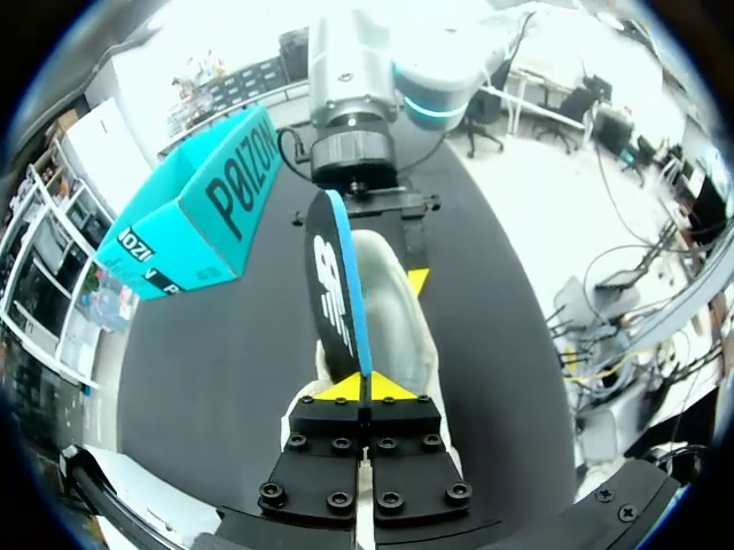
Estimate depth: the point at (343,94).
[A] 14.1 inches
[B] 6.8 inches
B
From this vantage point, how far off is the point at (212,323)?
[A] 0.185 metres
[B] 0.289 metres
B
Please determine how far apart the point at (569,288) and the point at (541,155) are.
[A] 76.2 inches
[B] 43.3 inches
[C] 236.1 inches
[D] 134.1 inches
A
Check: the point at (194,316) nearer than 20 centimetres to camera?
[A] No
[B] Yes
A
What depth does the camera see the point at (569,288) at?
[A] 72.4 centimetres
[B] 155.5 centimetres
A
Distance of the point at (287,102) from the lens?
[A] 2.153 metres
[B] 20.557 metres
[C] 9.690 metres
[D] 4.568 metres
A
